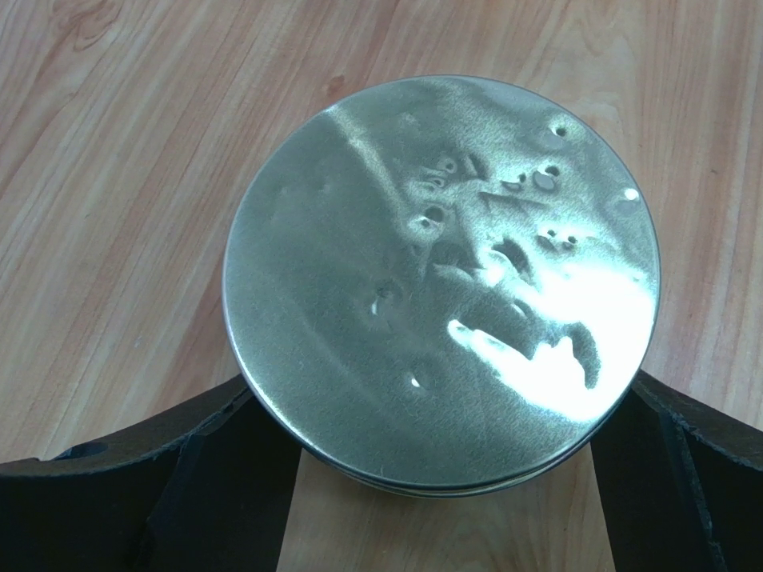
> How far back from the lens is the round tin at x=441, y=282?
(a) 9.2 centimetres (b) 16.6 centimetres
(a)
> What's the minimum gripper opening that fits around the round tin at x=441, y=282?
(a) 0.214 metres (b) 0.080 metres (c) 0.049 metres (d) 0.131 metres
(b)
